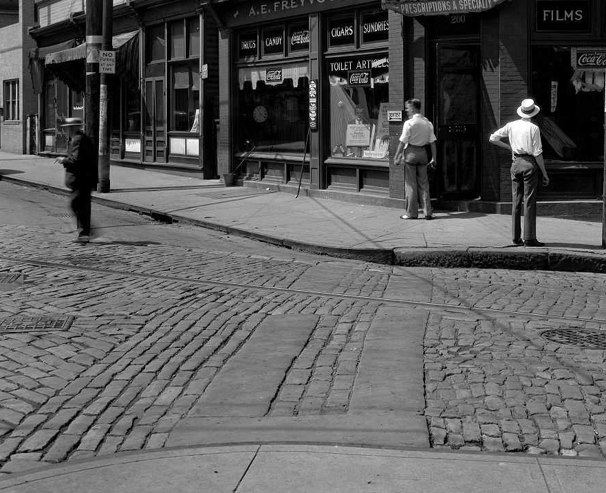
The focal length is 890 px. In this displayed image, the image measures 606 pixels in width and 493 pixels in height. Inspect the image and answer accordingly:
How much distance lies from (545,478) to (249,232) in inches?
375

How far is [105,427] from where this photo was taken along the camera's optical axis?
5061 mm

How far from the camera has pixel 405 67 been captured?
15.1 meters

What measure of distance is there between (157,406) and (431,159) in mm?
9373

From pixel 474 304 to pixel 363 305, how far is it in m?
1.06

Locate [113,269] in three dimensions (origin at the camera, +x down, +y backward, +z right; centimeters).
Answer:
(27, -1019, -216)

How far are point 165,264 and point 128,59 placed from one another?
15.4m

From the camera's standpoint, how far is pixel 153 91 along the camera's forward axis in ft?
78.5

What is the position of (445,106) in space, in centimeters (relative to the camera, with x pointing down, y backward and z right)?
(-237, -1507, 242)

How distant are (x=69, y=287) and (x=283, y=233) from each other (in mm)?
4536

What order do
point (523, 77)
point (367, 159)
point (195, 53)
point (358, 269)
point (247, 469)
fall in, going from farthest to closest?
point (195, 53) > point (367, 159) > point (523, 77) > point (358, 269) > point (247, 469)

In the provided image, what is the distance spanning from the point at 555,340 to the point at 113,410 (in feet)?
11.4

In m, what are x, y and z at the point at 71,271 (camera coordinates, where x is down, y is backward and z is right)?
(0.28, -10.01, -2.58)

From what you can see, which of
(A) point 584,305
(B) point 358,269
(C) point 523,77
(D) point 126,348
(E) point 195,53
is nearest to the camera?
(D) point 126,348

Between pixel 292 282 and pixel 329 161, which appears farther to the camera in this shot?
pixel 329 161

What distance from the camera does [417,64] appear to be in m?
15.0

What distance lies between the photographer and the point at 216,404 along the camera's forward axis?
17.8ft

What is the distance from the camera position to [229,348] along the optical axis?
669 cm

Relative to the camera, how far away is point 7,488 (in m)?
4.12

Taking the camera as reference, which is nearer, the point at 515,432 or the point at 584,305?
the point at 515,432

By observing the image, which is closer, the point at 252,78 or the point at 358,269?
the point at 358,269

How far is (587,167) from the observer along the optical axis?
1409 centimetres

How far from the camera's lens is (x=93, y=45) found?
19277 millimetres
